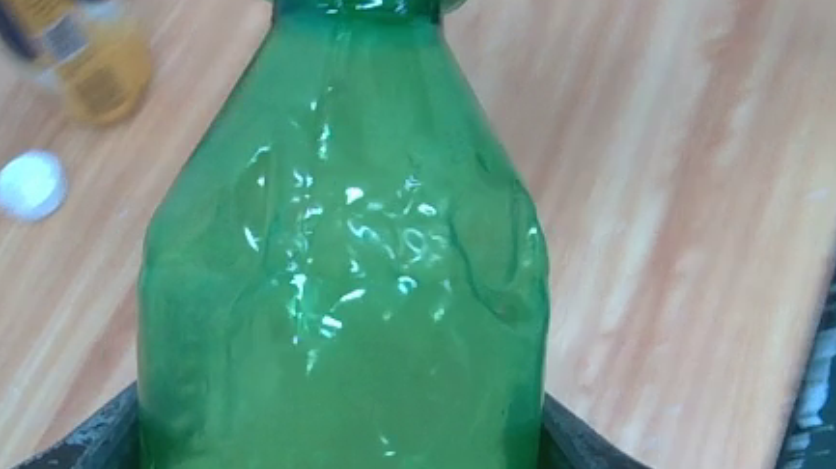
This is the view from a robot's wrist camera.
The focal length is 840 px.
Find the true width of the cap near (31,188). Give it in m. Roughly is fine.
Somewhere near 0.03m.

